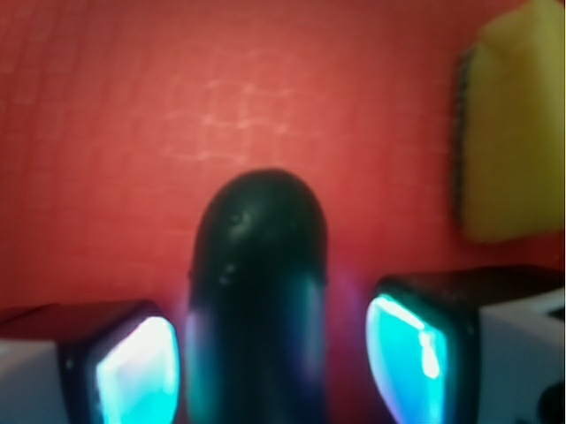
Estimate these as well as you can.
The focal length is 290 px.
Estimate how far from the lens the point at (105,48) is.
roughly 4 inches
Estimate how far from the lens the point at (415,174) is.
roughly 4 inches
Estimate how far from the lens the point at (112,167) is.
roughly 4 inches
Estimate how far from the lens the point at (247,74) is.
roughly 4 inches
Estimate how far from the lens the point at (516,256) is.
roughly 4 inches
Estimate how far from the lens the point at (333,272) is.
roughly 4 inches
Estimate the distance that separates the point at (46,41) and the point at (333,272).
roughly 5 inches
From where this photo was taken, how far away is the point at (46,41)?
roughly 4 inches
